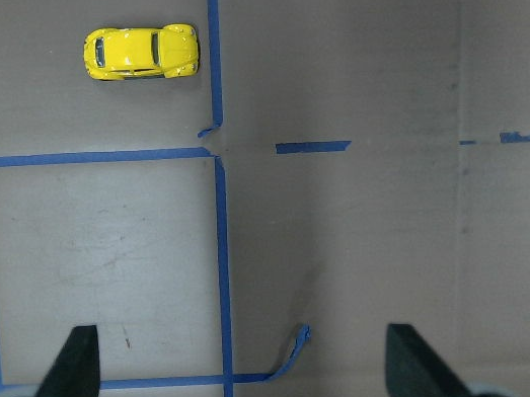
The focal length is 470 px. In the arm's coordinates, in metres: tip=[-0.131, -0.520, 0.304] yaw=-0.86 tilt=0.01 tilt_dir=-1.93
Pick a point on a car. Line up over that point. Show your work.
Car: at (166, 52)
Where the gripper would land: (219, 182)
Offset right in the image ≈ -0.048 m
Offset up in the image ≈ 0.126 m
Image right, in the arm's axes = (cos(yaw), sin(yaw)) = (cos(-0.86), sin(-0.86)) = (0.652, -0.758)
Image up, in the arm's axes = (-sin(yaw), cos(yaw)) = (0.758, 0.652)
Move = offset right · image right + offset up · image up = -0.048 · (0.652, -0.758) + 0.126 · (0.758, 0.652) = (0.064, 0.119) m
New position = tip + move = (-0.131, -0.520) + (0.064, 0.119) = (-0.067, -0.401) m
Distance to move = √(0.064² + 0.119²) = 0.135 m
Lined up to begin with (within 0.02 m)? 0.135 ≥ 0.02, so no
